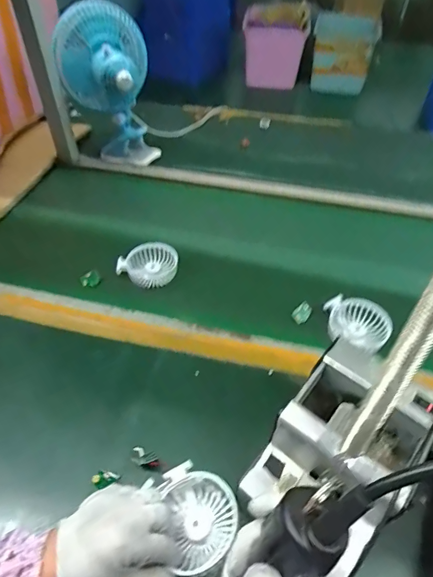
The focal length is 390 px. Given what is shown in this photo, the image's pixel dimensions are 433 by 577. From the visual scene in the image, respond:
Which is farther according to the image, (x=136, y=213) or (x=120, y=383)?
(x=136, y=213)

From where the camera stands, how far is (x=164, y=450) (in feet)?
1.659

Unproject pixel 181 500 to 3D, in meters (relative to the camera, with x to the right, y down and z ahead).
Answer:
(-0.039, 0.233, 0.425)

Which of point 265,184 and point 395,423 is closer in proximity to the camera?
point 395,423

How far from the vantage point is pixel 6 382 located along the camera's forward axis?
1.847 ft

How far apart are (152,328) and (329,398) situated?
11.51 inches

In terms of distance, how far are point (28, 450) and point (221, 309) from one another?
34.9 centimetres

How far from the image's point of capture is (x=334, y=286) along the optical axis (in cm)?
64.2

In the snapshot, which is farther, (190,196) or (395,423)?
(190,196)

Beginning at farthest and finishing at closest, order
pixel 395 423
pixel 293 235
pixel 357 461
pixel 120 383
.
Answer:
pixel 293 235 → pixel 120 383 → pixel 395 423 → pixel 357 461

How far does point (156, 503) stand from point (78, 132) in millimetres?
937

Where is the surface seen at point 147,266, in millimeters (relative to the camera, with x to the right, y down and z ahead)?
(-124, -39, 693)

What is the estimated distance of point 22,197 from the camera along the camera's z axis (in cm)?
84.5

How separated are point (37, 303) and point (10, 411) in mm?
168

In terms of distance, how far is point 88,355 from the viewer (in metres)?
0.591

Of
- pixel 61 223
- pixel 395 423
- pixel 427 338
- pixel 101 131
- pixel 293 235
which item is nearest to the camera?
pixel 427 338

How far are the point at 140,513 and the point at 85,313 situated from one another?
1.137 feet

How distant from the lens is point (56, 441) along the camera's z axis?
527 millimetres

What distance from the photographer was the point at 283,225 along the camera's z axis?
0.887m

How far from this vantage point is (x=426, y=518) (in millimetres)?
433

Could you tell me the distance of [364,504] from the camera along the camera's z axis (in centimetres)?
16.9

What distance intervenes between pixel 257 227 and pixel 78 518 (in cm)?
67.8

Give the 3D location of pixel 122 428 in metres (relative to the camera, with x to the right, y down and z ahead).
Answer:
(-0.128, 0.191, 0.529)
